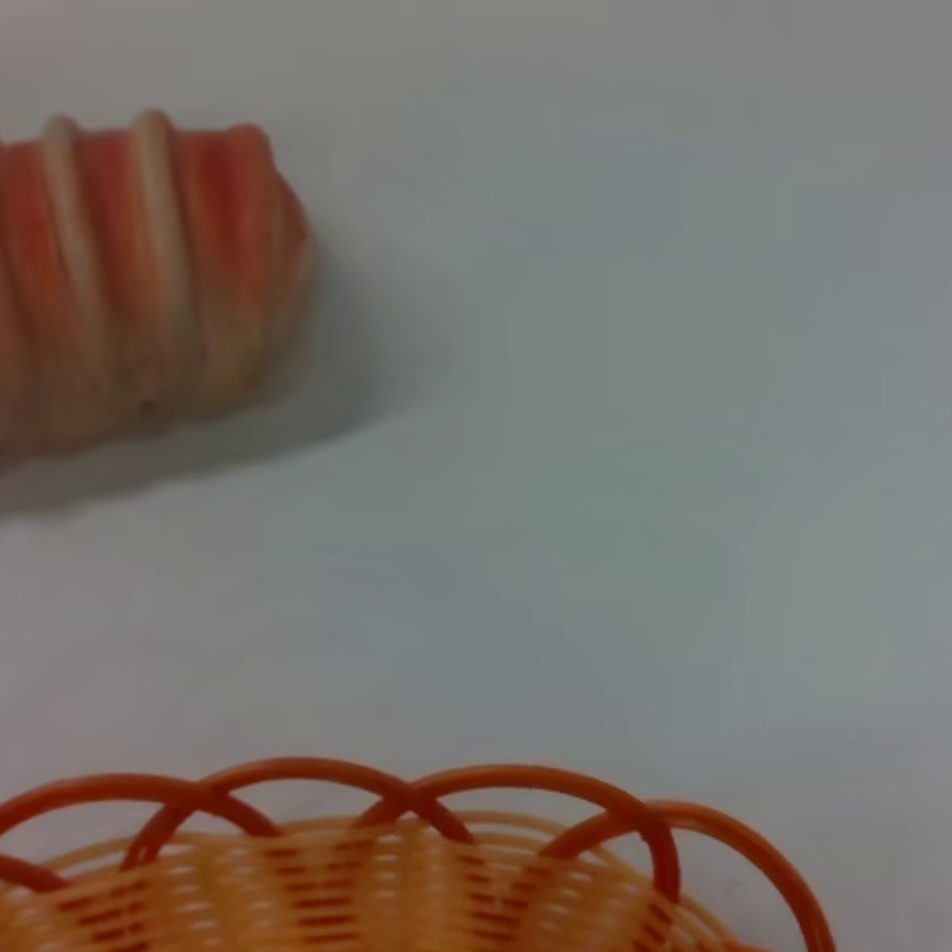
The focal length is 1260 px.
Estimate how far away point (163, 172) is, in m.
0.24
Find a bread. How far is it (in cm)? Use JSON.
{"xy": [63, 272], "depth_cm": 23.0}
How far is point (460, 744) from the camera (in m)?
0.23
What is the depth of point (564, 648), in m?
0.24
